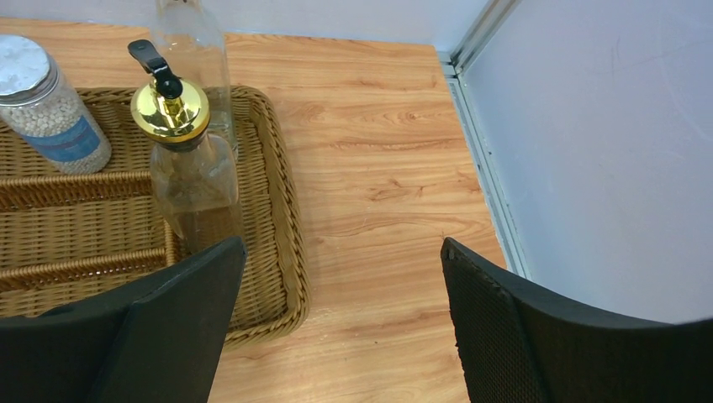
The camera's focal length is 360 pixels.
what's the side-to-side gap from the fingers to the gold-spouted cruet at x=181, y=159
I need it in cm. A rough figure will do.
From here, 9 cm to the left.
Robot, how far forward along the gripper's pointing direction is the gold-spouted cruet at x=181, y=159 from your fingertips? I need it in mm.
Close to 63 mm.
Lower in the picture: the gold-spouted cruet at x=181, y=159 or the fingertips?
In the picture, the fingertips appear lower than the gold-spouted cruet at x=181, y=159.
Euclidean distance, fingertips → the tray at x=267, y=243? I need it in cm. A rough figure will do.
Close to 29 cm.
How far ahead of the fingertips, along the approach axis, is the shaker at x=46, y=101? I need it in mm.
About 166 mm along the axis.
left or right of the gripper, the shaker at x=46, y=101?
left
